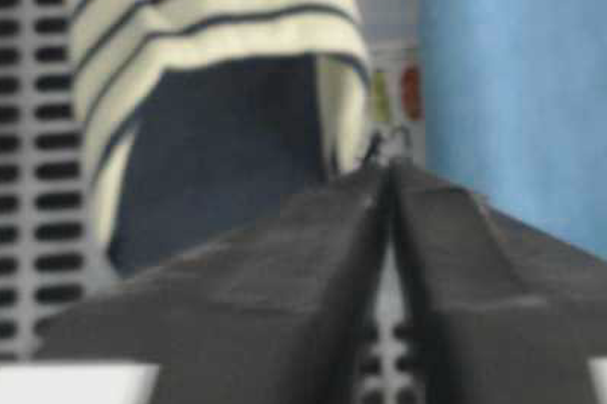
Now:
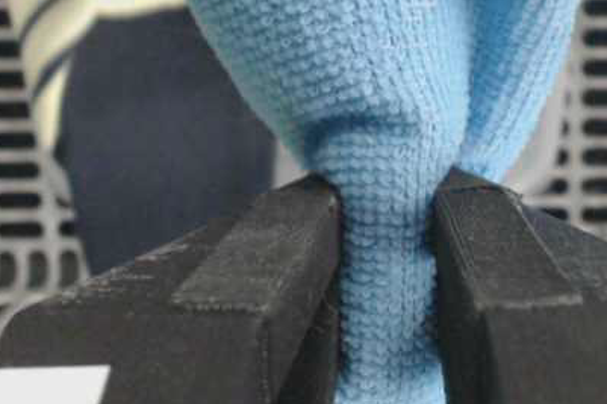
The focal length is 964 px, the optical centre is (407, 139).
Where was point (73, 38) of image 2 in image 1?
[140, 99]
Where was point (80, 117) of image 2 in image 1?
[139, 200]
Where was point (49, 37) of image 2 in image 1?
[116, 105]
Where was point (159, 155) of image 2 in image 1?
[217, 239]
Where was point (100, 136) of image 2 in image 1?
[158, 222]
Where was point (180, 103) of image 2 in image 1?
[238, 187]
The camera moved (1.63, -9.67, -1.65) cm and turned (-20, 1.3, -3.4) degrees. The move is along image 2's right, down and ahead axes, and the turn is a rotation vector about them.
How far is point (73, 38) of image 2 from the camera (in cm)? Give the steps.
Match in image 1: (140, 99)
Lens distortion: small
With the camera's turn undone = (140, 99) rotated by (20, -1.3, 3.4) degrees = (106, -278)
Shift in y = -278 - 38 = -316 px
Pixels from centre = -278 - 139 = -417 px
Depth = (focal length × move down - pixels from centre × move ahead) / shift = (964 × (-9.67) - (-417) × (-1.65)) / (-316) = (-9321.88 - 688.05) / (-316) = -10009.93 / (-316) = 31.7 cm
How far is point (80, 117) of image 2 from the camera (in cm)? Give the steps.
Match in image 1: (139, 200)
Lens distortion: small
With the camera's turn undone = (139, 200) rotated by (20, -1.3, 3.4) degrees = (110, -163)
Shift in y = -163 - 117 = -280 px
Pixels from centre = -163 - 139 = -302 px
Depth = (focal length × move down - pixels from centre × move ahead) / shift = (964 × (-9.67) - (-302) × (-1.65)) / (-280) = (-9321.88 - 498.3) / (-280) = -9820.18 / (-280) = 35.1 cm
